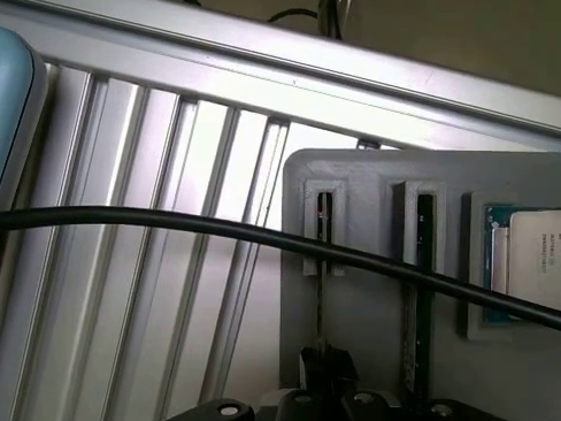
Give me the depth of the ram at (x=317, y=303). -> 7.4 inches.
How far back from the lens is the spot at pixel (x=201, y=120)? -> 7.8 inches.
depth from camera for the spot at pixel (x=259, y=197) -> 7.8 inches.
Could you estimate how far the square processor at (x=558, y=263) is from the camera? -> 6.6 inches.
i need the depth for the spot at pixel (x=213, y=265) -> 7.8 inches.
